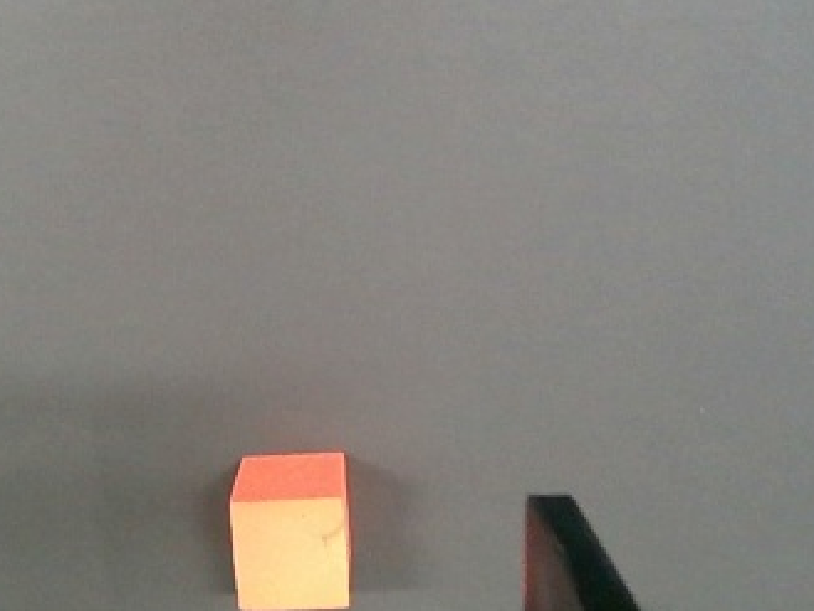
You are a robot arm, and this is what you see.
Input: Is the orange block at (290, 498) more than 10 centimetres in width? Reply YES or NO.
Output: NO
